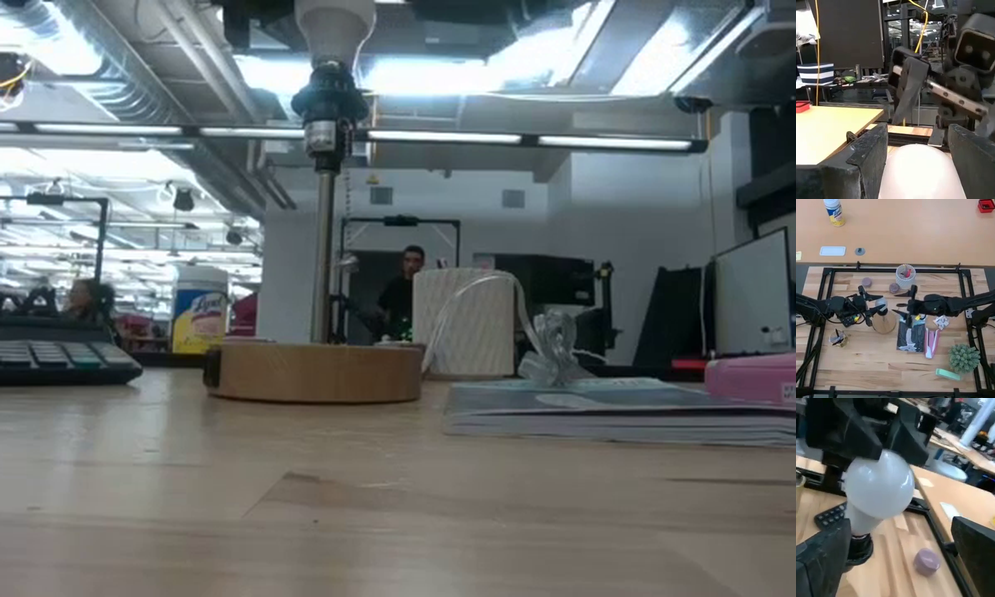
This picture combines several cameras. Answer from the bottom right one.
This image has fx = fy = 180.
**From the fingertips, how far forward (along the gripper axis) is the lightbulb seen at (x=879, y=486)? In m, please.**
About 0.027 meters

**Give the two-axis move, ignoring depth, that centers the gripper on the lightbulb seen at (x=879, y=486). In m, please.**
0.013 meters to the left, 0.017 meters up

